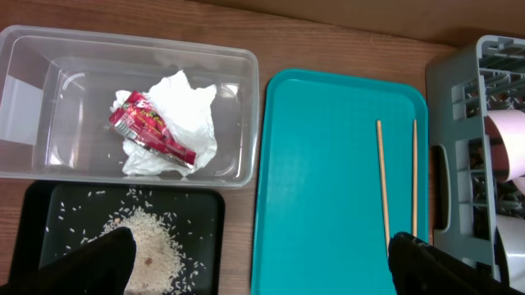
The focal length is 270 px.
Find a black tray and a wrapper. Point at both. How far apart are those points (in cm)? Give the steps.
Black tray: pixel (49, 214), depth ≈ 39.0 cm
Wrapper: pixel (148, 132), depth ≈ 38.0 cm
Offset across the image ≈ 19.4 cm
Depth offset = 39.0 − 38.0 = 1.0 cm
Total distance = √(offset across the image² + depth offset²) = √(19.4² + 1.0²) = 19.4 cm
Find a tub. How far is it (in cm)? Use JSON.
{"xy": [57, 123], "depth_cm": 40.3}
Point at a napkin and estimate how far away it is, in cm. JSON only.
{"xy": [184, 102], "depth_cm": 42.0}
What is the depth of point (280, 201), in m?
0.445
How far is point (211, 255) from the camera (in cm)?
41.8
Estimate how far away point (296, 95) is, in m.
0.472
